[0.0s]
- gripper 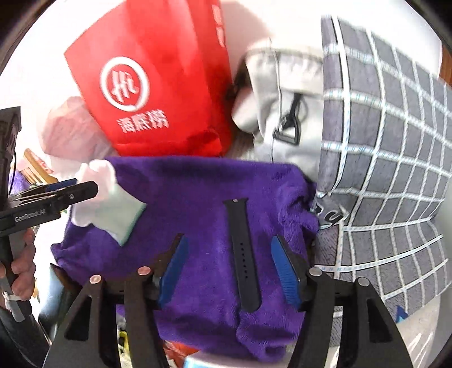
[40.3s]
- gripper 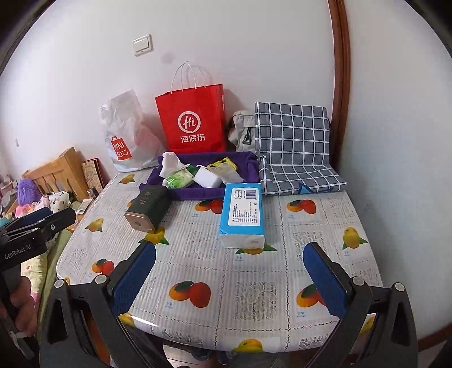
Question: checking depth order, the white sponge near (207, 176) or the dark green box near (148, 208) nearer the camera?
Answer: dark green box

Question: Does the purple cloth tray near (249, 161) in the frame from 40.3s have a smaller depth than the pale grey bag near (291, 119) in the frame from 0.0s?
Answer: nope

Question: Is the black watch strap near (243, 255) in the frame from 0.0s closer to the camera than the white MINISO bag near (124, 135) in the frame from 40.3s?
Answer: yep

